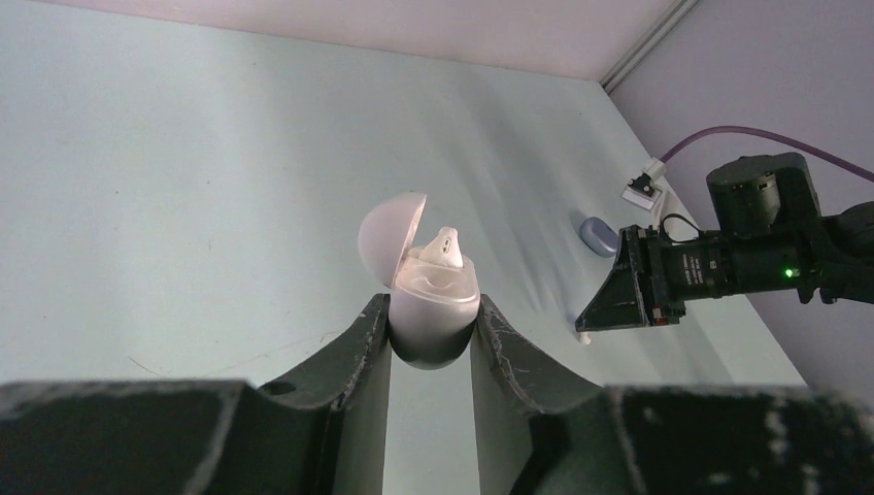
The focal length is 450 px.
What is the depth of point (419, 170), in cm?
55.3
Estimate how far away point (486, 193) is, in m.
0.590
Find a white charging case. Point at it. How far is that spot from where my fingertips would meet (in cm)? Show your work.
Where the fingertips would meet: pixel (435, 304), depth ≈ 14.9 cm
White charging case: pixel (435, 289), depth ≈ 11.6 cm
Forward = object depth − fingertip depth = 11.6 − 14.9 = -3.3 cm
Right of the fingertips ≈ 0.0 cm
Down from the fingertips ≈ -0.8 cm
Straight-line distance = √(forward² + right² + down²) = √((-3.3)² + 0.0² + (-0.8)²) = 3.4 cm
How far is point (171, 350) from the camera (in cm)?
33.0
